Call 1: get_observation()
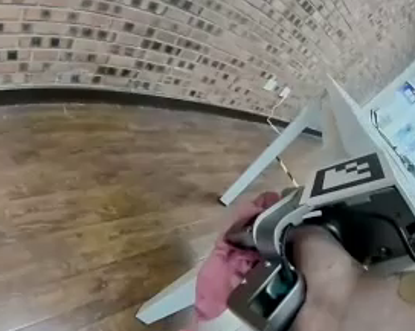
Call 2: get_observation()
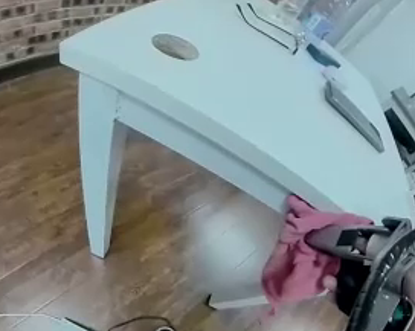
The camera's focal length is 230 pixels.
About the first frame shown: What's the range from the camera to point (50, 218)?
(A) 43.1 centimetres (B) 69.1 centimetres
B
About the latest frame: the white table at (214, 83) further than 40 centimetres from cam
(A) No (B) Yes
A
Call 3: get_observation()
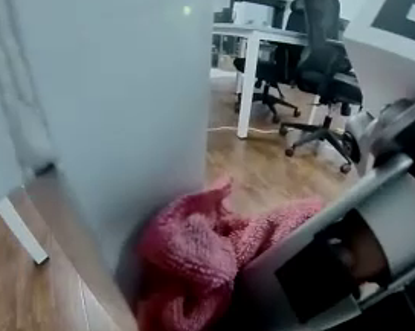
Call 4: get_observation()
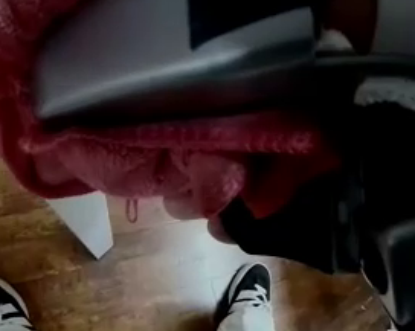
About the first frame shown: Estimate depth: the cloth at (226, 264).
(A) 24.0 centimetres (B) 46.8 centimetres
A
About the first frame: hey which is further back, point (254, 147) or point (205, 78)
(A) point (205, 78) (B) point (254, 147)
B
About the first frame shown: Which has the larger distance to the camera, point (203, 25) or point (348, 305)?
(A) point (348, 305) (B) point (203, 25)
B
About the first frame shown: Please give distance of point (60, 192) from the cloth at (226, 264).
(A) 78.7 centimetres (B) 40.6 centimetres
A
